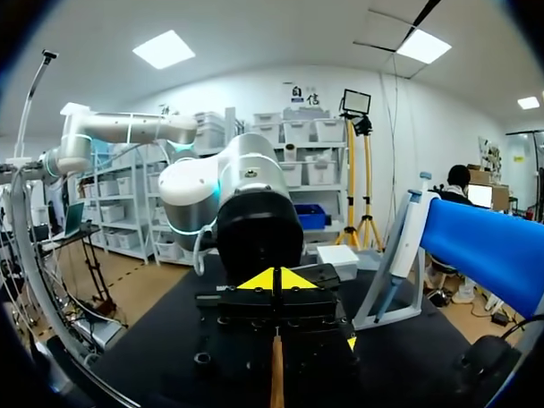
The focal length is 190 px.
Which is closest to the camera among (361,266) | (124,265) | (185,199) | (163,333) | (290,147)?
(185,199)

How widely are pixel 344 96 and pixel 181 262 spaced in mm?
2517

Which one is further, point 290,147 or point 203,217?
point 290,147

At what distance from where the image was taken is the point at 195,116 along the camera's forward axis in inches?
71.00

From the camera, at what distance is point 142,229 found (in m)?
2.353

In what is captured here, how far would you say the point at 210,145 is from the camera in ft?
6.121

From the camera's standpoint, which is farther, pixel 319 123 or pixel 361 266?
pixel 319 123

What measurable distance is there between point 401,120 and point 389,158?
2.130ft

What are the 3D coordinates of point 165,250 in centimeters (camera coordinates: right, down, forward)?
(-131.3, 58.2, 202.4)

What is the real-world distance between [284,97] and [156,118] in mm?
2087

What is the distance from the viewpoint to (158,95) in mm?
2328

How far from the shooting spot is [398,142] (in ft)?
6.810

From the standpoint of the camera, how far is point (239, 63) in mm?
1994

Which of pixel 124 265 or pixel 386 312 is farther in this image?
pixel 124 265

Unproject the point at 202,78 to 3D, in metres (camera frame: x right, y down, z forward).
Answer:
(-1.058, -1.871, 2.234)

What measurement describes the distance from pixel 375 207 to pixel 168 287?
8.722 feet

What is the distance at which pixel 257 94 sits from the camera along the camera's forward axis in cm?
219.8

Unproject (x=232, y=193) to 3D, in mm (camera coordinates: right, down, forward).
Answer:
(-46, -12, 215)

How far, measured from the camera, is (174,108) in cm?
233.2

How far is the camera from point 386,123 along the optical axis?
6.749ft

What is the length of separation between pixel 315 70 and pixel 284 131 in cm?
120.9

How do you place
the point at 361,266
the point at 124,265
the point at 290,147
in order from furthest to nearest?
the point at 124,265
the point at 290,147
the point at 361,266

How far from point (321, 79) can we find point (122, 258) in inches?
154.84
